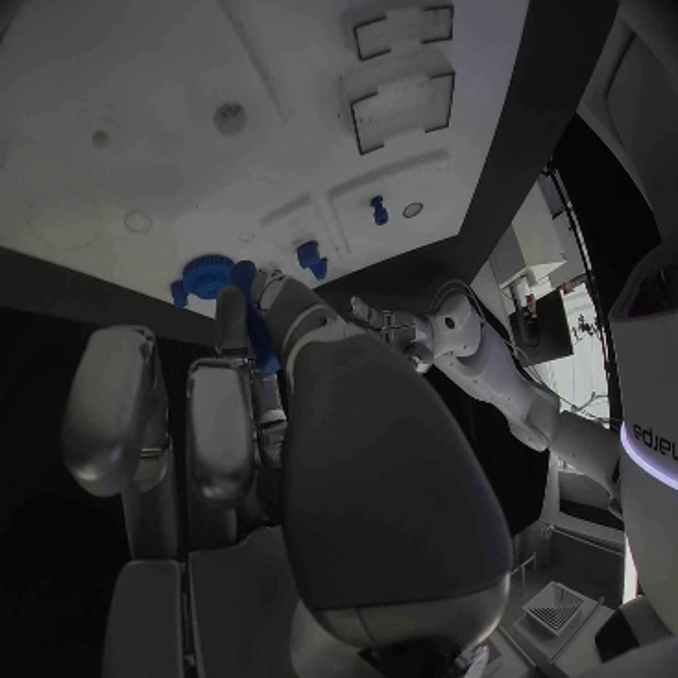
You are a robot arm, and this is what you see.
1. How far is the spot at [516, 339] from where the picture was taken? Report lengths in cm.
161.8
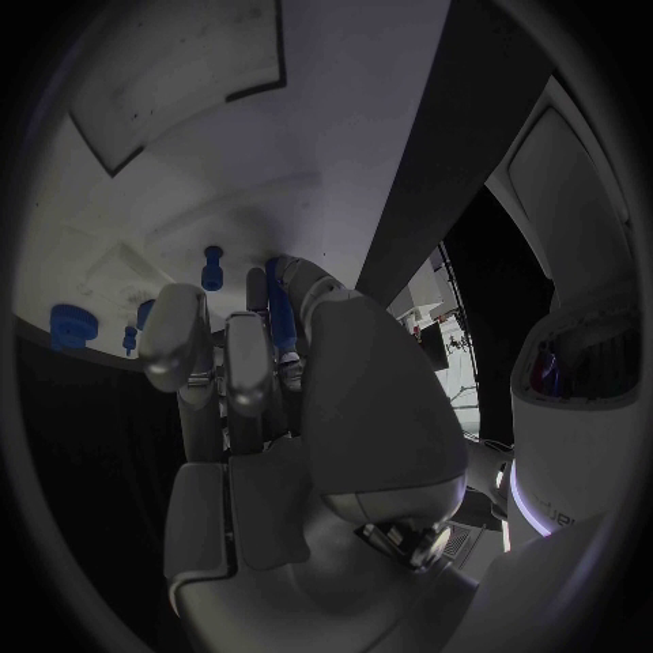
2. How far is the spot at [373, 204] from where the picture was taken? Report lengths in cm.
11.5
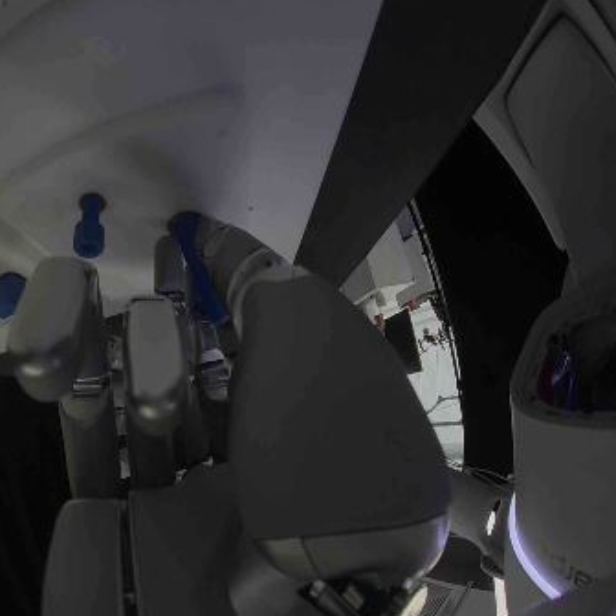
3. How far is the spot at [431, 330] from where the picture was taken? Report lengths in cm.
339.5
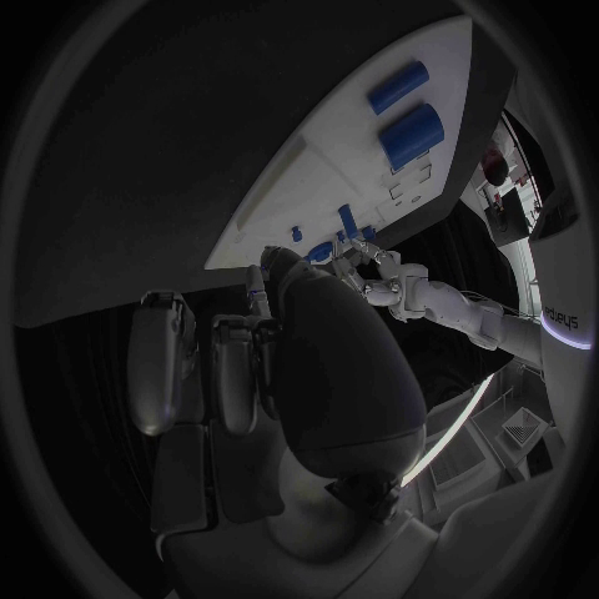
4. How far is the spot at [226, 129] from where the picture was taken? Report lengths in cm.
9.0
